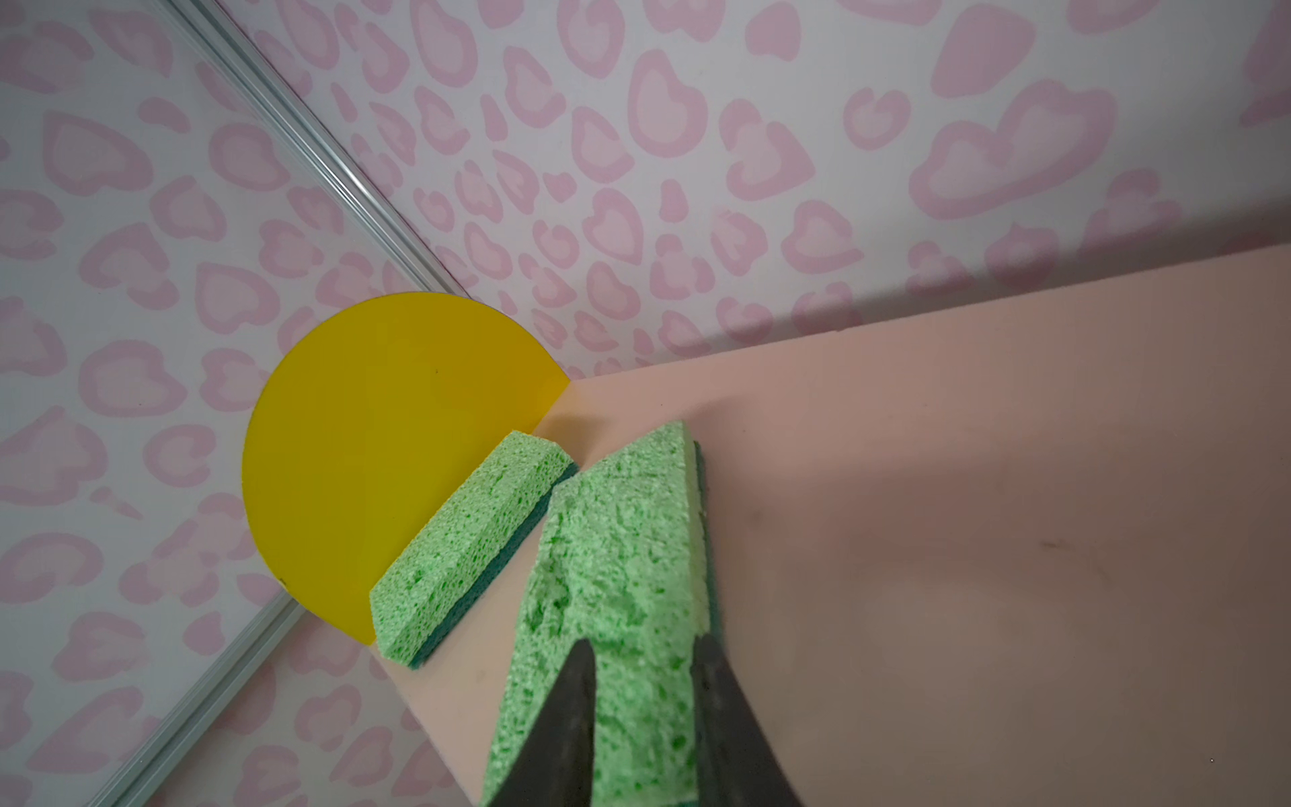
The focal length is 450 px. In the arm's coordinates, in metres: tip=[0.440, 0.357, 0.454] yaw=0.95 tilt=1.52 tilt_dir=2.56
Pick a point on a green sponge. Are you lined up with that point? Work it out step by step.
Green sponge: at (432, 584)
Where the gripper would land if it went straight down: (682, 704)
Offset right in the image ≈ -0.125 m
Offset up in the image ≈ 0.087 m
Image right, in the arm's axes = (cos(yaw), sin(yaw)) = (cos(0.95), sin(0.95)) = (0.582, 0.813)
Image up, in the arm's axes = (-sin(yaw), cos(yaw)) = (-0.813, 0.582)
Move = offset right × image right + offset up × image up = -0.125 × (0.582, 0.813) + 0.087 × (-0.813, 0.582) = (-0.143, -0.051) m
Goal = tip + move = (0.440, 0.357) + (-0.143, -0.051) = (0.297, 0.306) m
Length of the move = √((-0.143)² + (-0.051)²) = 0.152 m
Lined up (within 0.02 m)? 0.152 ≥ 0.02, so no
